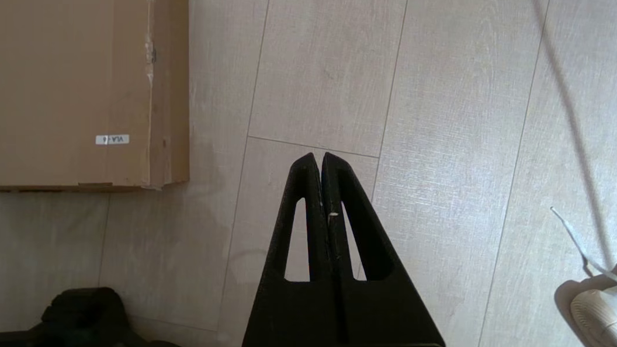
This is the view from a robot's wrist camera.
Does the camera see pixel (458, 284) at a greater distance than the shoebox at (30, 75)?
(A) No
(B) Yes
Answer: B
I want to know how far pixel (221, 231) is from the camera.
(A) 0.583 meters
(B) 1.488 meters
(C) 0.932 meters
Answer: A
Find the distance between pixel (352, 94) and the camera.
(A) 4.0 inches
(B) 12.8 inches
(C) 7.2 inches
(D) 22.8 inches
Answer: D
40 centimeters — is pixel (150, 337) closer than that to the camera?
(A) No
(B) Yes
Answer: A
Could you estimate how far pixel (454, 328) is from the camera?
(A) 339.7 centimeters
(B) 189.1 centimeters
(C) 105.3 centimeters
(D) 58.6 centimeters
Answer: D
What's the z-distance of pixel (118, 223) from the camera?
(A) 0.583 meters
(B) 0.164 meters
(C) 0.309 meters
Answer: A
